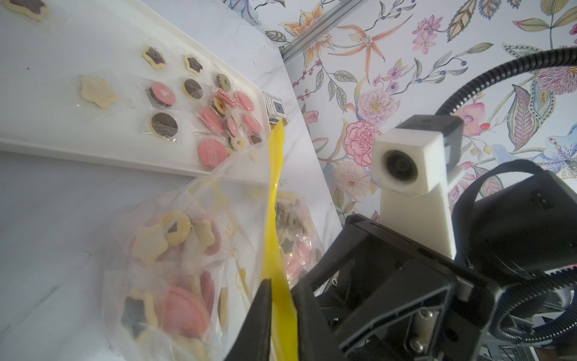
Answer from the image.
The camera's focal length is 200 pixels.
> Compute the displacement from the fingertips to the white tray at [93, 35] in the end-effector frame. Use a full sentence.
The move is 21.7 cm to the left, 11.8 cm up and 20.8 cm forward.
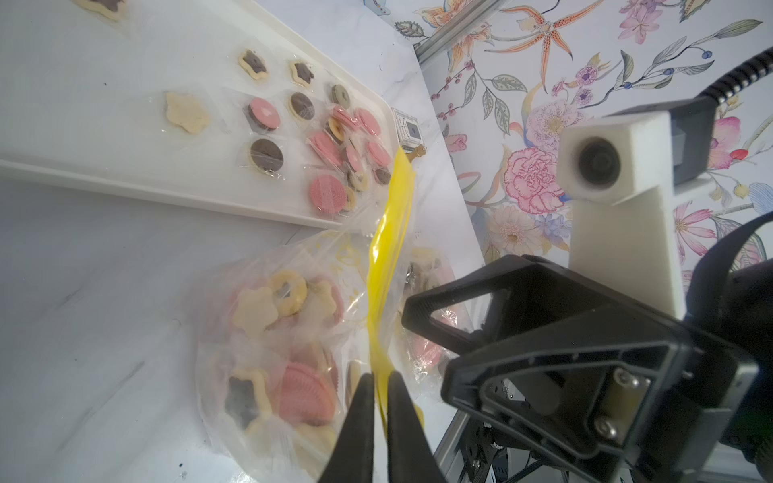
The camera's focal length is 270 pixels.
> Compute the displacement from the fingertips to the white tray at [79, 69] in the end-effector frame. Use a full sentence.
The move is 19.8 cm to the left, 9.9 cm up and 14.0 cm forward.
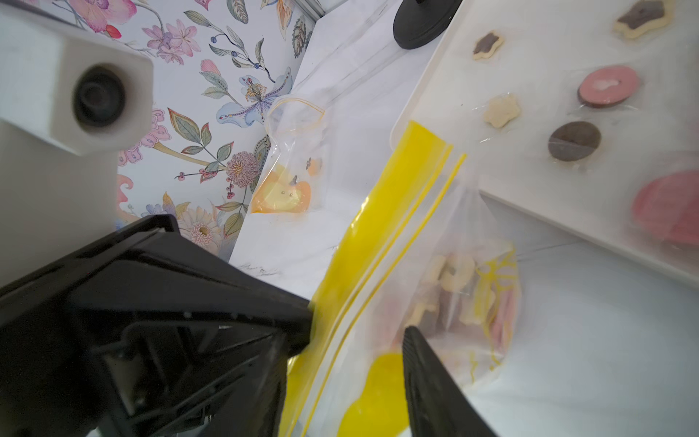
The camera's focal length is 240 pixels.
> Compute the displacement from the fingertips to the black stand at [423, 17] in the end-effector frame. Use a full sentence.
The move is 11.3 cm to the right, 16.0 cm up and 36.0 cm forward.
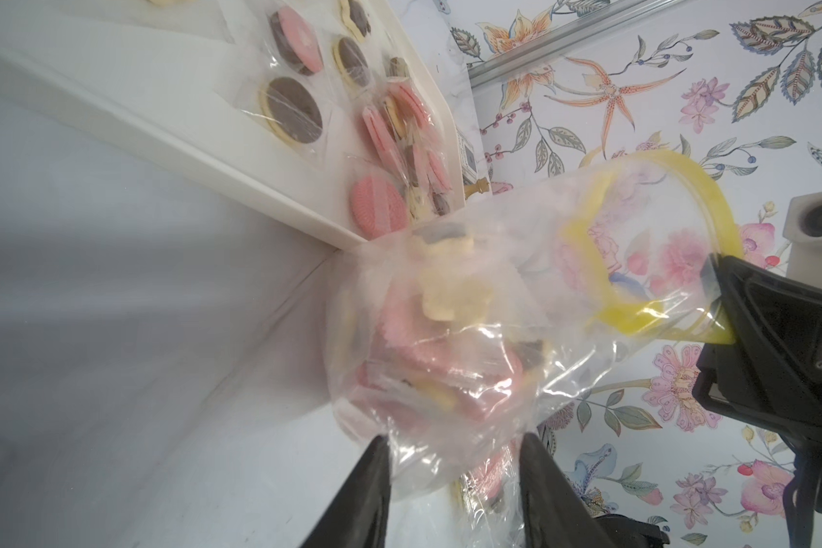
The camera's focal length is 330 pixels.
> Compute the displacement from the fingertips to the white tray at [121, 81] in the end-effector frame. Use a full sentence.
The move is 10.6 cm to the left, 9.1 cm up and 5.4 cm forward.
